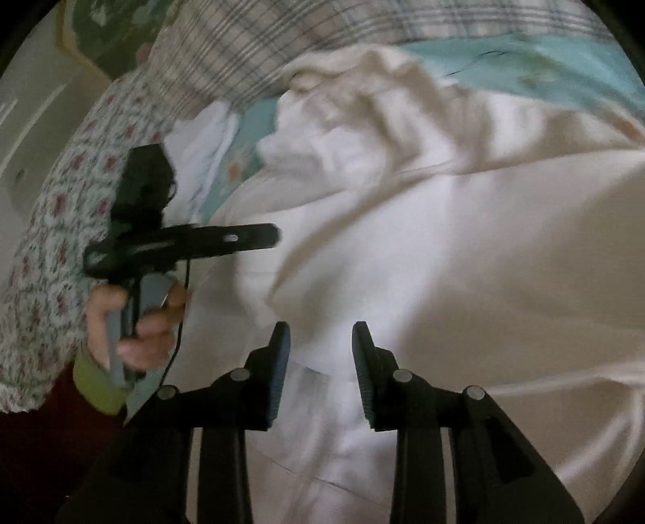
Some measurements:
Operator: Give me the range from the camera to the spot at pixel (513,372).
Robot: approx. 10.0cm
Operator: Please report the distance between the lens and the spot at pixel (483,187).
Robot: approx. 16.2cm
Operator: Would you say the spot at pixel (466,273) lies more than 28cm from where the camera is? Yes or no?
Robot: no
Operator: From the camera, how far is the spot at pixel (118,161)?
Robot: approx. 45.5cm
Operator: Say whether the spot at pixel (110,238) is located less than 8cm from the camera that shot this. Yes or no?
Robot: no
